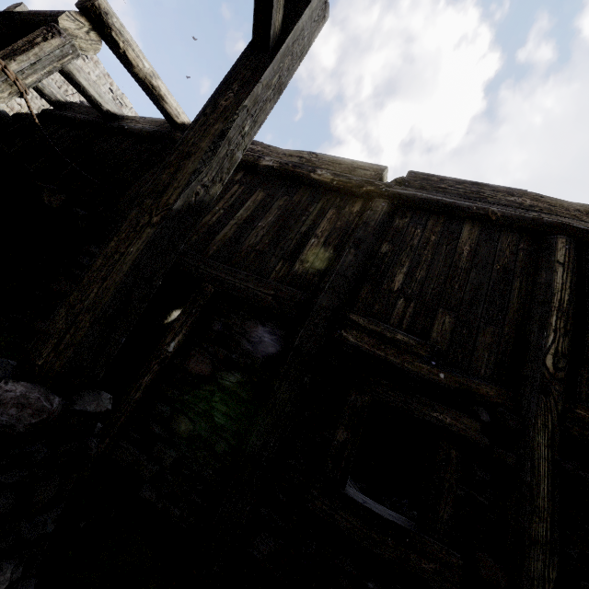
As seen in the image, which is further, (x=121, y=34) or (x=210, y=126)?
(x=121, y=34)

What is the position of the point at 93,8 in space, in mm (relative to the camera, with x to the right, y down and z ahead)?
(-2966, -4215, 4344)

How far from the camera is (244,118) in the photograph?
2.13 metres

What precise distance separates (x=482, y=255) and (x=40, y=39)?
671 centimetres

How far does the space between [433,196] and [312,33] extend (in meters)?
2.87

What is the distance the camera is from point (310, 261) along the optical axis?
427 cm

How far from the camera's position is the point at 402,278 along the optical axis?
391 cm

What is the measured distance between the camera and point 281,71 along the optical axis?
231 centimetres

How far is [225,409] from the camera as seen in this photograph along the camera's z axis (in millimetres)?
3369

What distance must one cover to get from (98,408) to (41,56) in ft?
16.9

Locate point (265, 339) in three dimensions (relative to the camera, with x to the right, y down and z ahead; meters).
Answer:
(-0.36, 0.56, 3.69)

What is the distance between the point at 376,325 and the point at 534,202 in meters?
3.05

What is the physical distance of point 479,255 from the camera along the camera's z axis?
3.94 metres

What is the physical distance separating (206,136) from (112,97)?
20130mm

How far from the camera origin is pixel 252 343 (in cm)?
372

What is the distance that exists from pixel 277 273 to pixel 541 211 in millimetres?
3829

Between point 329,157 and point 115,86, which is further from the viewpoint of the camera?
point 115,86

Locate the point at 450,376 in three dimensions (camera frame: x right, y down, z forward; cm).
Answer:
(171, 90, 322)

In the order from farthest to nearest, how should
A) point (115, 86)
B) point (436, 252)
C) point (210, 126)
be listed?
point (115, 86) > point (436, 252) > point (210, 126)

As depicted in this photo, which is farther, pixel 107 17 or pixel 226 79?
pixel 107 17

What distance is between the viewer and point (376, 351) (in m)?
3.45

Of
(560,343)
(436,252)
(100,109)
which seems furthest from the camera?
(100,109)

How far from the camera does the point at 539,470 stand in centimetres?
263
